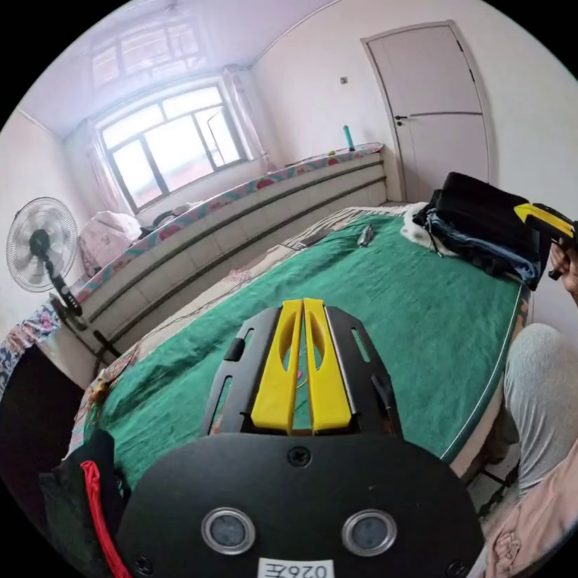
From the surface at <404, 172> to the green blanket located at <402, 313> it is 2.47 metres.
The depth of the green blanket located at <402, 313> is 0.44 metres.
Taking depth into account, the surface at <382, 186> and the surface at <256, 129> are 2.49 metres apart.
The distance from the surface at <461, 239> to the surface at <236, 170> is 3.67 metres.
